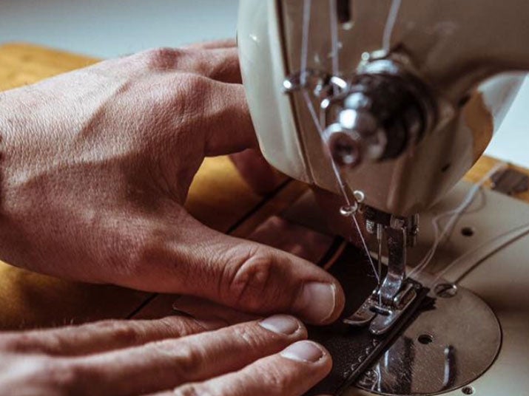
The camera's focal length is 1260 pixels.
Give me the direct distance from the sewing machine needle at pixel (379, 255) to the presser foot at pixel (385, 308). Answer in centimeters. Looks like 1.8 cm.
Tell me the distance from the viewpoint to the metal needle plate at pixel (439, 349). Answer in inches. About 16.2 in.
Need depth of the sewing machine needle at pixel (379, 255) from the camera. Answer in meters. Estimated at 0.419 m.
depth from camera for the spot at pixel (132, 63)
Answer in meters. It's roughly 0.460 m from the lens.
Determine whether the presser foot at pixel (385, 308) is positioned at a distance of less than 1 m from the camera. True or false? True.
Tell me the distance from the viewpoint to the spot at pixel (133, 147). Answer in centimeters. Roughly 42.4 cm.
